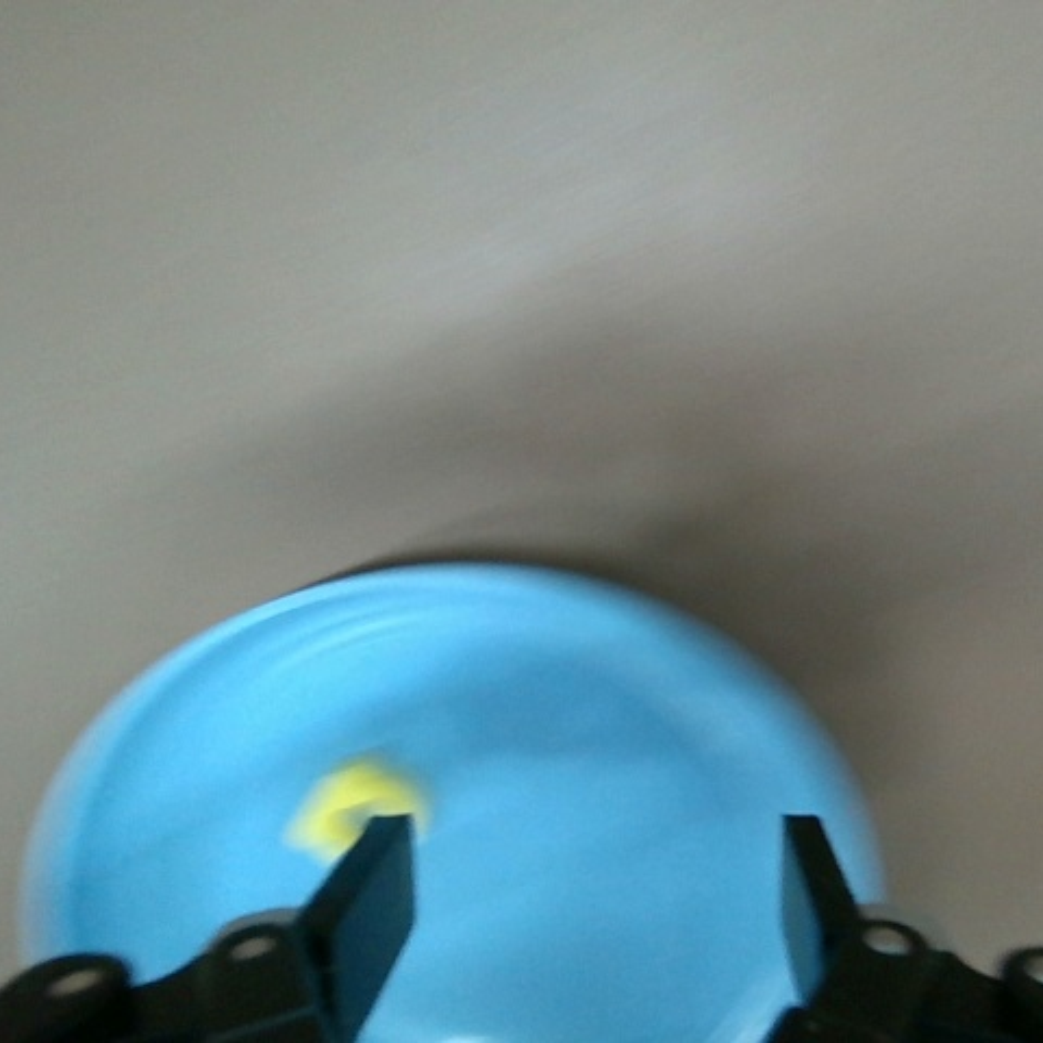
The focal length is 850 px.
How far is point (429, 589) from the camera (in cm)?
19.0
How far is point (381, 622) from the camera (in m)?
0.196
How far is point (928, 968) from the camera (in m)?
0.106
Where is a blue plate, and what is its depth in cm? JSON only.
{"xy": [607, 759], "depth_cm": 21.3}
